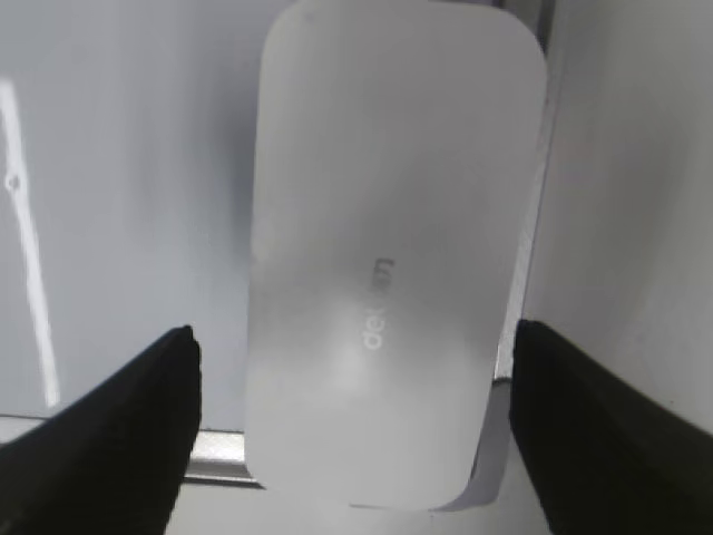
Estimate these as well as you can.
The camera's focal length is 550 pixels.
Compared with the fingertips, the eraser near <390, 256> sits off to the side by 1.0 cm to the right.
Relative to the camera, the eraser near <390, 256> sits at a depth of 13.5 cm.
